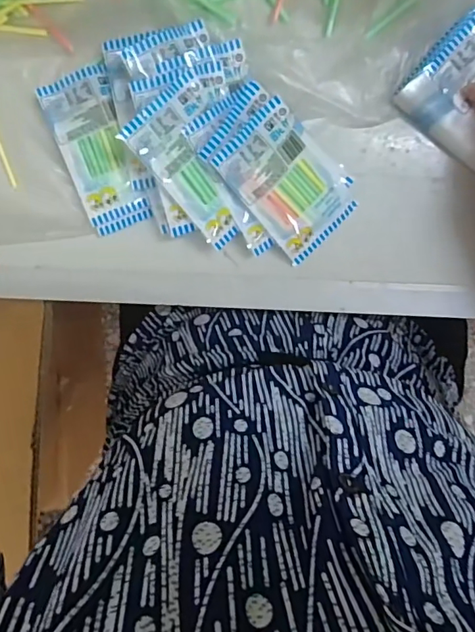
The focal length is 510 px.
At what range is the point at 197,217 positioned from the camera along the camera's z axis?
0.348m

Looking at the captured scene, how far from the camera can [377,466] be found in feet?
0.971

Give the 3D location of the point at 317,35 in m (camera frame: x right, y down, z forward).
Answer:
(0.057, -0.201, 0.354)

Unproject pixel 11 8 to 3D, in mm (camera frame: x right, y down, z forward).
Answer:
(-162, -220, 347)

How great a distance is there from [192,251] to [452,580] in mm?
260

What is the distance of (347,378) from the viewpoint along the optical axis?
0.359m

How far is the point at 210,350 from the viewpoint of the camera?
0.434m

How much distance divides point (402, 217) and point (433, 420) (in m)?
0.155

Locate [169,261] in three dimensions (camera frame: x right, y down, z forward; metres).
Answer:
(-0.053, -0.042, 0.388)

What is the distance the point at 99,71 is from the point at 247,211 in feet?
0.478

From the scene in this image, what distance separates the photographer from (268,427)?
31.5 centimetres

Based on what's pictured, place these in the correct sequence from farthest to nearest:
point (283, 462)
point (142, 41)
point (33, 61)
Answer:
point (33, 61)
point (142, 41)
point (283, 462)

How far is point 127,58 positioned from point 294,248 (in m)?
0.173

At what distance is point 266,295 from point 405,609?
228 mm

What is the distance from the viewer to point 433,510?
274mm

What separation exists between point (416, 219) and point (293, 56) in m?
0.155

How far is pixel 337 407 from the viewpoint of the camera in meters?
0.319

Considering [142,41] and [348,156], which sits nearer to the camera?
[142,41]

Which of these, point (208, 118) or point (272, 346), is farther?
point (272, 346)

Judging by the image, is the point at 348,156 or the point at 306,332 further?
the point at 306,332

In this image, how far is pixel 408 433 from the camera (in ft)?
1.070

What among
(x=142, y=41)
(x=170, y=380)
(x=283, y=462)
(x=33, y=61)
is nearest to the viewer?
(x=283, y=462)

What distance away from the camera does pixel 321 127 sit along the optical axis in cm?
36.7
